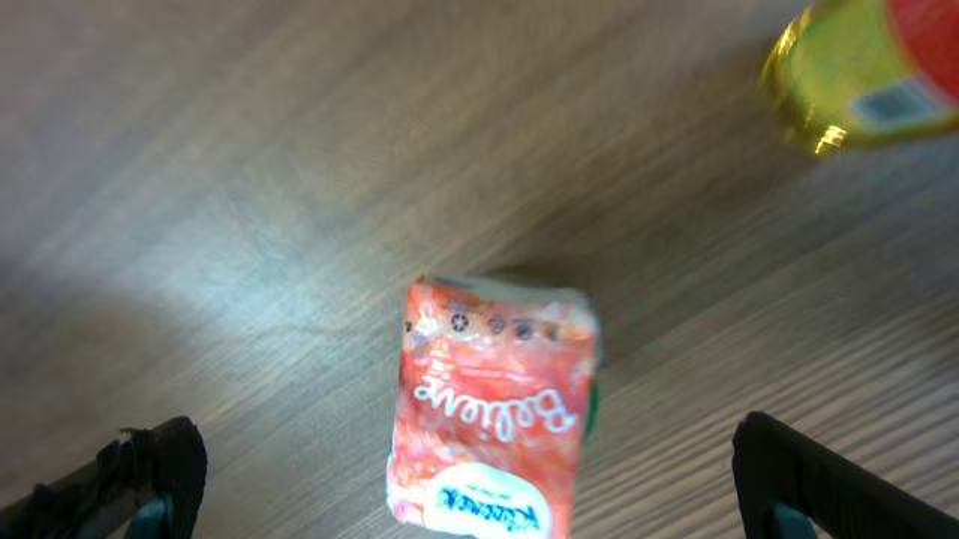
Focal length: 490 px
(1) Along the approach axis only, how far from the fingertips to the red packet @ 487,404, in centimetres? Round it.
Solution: 3
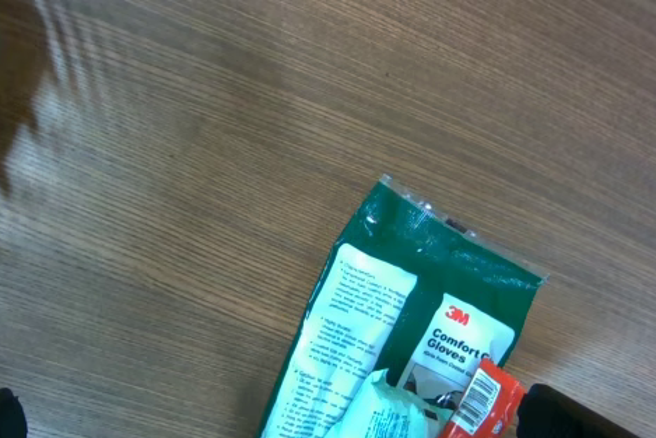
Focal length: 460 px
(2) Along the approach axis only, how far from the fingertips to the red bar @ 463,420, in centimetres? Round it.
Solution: 11
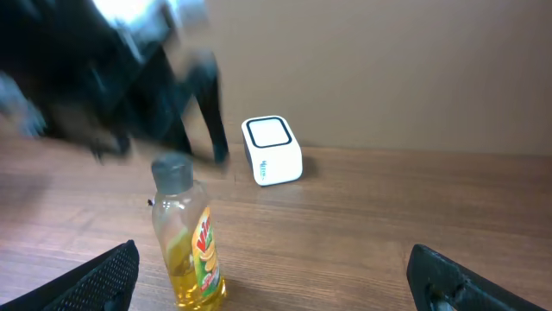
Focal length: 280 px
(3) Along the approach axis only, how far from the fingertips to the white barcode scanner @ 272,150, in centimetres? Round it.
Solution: 37
